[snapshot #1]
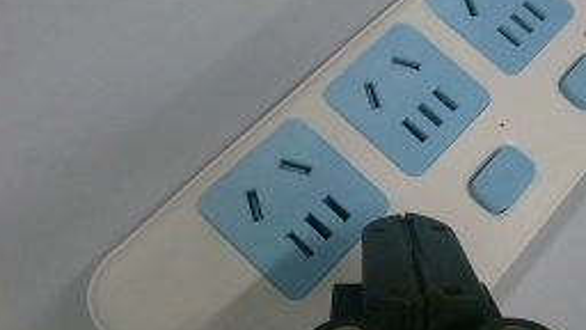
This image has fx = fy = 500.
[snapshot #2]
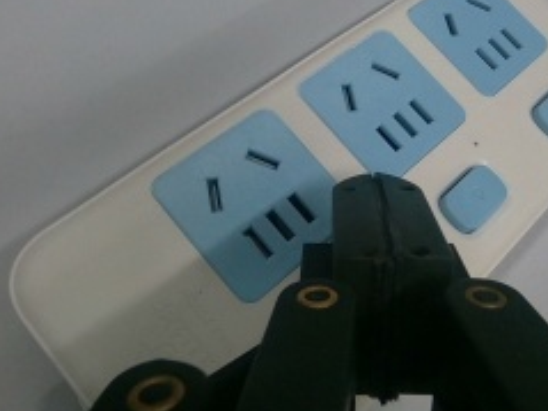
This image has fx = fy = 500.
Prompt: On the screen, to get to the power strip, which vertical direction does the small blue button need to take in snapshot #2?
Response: Up.

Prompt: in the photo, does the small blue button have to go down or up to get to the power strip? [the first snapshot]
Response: Up.

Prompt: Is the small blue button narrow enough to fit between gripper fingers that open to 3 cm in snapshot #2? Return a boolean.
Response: True

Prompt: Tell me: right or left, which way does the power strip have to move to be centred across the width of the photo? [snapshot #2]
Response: Left.

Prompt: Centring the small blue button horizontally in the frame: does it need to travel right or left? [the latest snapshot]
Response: Left.

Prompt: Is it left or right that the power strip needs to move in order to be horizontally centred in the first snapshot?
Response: Left.

